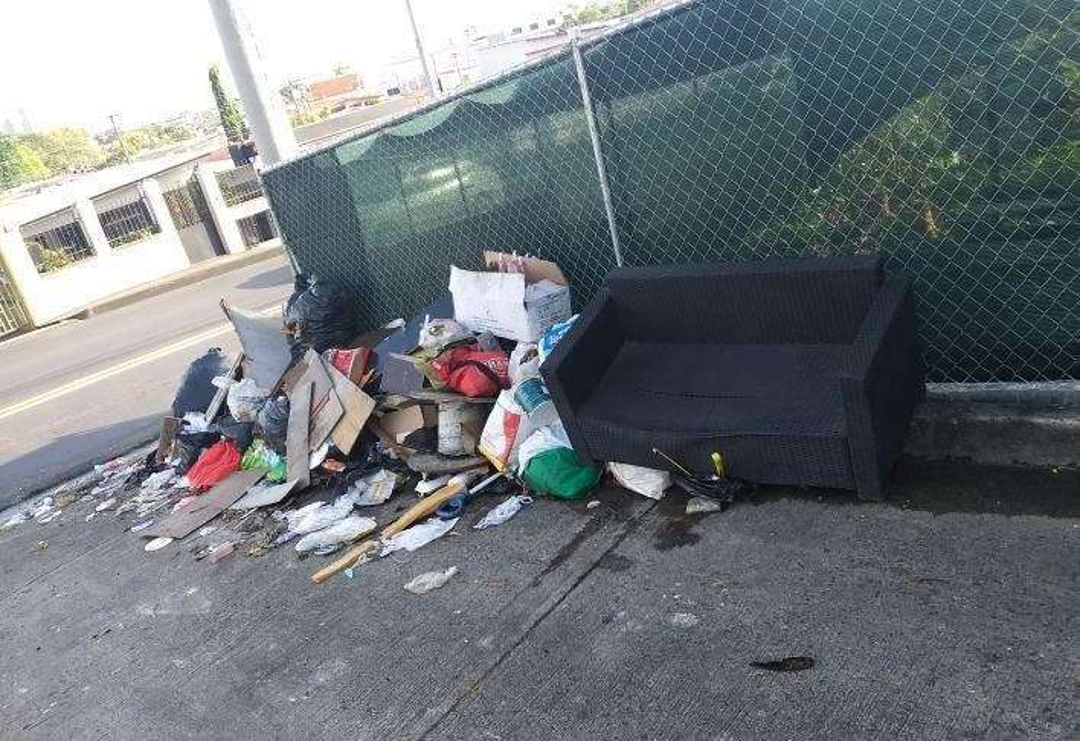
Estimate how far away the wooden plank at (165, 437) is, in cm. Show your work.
Edges: (171, 416), (159, 463)
Real size ~ 39.2 cm
Size in the image = sqrt((171 - 159)**2 + (463 - 416)**2) = 49 px
Focal length ~ 820 px
Depth = focal length * real size / size in the image = 820 * 39.2 / 49 = 656.0 cm
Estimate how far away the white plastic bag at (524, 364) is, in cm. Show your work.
Edges: (517, 344), (517, 384)
Real size ~ 22.4 cm
Size in the image = 384 - 344 = 40 px
Depth = focal length * real size / size in the image = 820 * 22.4 / 40 = 459.2 cm
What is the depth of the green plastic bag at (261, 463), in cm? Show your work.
Edges: (243, 453), (286, 472)
Real size ~ 32.9 cm
Size in the image = sqrt((286 - 243)**2 + (472 - 453)**2) = 47 px
Depth = focal length * real size / size in the image = 820 * 32.9 / 47 = 574.0 cm
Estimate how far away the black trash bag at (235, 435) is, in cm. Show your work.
Edges: (219, 418), (251, 444)
Real size ~ 29.5 cm
Size in the image = sqrt((251 - 219)**2 + (444 - 418)**2) = 41 px
Depth = focal length * real size / size in the image = 820 * 29.5 / 41 = 590.0 cm
